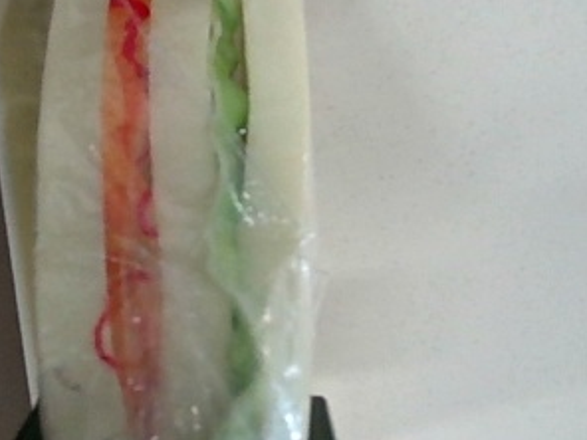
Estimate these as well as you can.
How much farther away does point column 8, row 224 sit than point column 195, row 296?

0.061m.

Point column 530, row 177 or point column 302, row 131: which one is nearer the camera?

Point column 302, row 131, it seems.

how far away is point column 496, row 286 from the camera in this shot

About 0.206m from the camera.

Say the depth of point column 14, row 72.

Estimated at 0.160m.

